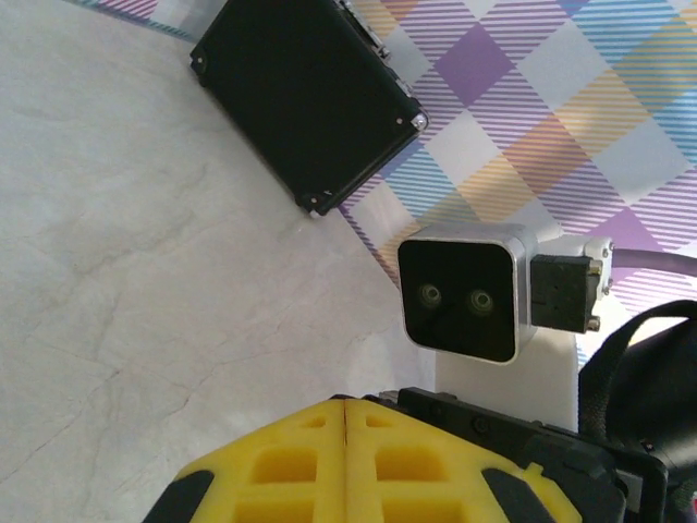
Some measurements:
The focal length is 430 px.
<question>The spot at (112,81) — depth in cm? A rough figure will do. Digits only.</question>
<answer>48</answer>
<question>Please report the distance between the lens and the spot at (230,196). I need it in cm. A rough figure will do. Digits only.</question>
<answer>51</answer>
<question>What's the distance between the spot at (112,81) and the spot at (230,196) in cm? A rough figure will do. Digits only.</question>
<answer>18</answer>
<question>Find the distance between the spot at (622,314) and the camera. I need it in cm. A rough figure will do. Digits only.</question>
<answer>62</answer>
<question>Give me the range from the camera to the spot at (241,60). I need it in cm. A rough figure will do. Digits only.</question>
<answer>58</answer>
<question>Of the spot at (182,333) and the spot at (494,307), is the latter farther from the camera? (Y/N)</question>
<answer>N.</answer>
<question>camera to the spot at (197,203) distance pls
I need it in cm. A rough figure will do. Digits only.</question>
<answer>46</answer>
